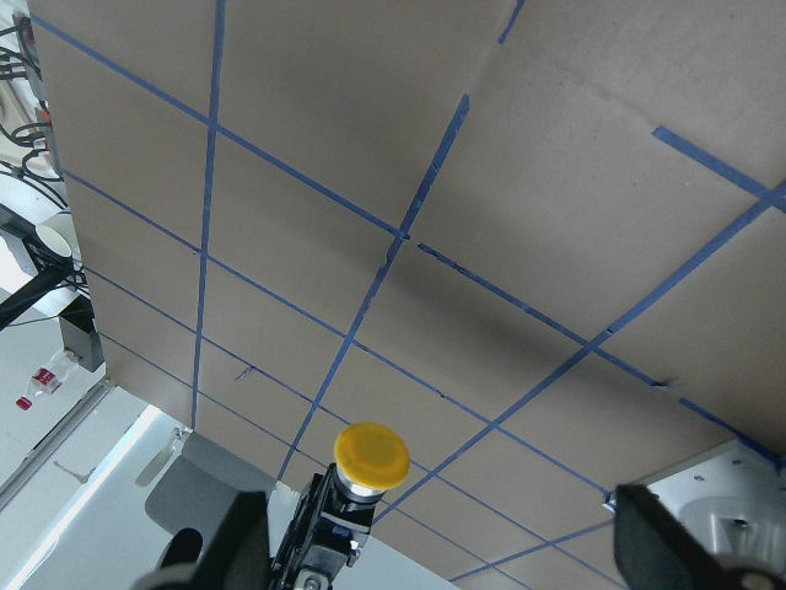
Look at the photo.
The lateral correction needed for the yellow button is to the left.
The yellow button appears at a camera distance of 37 cm.
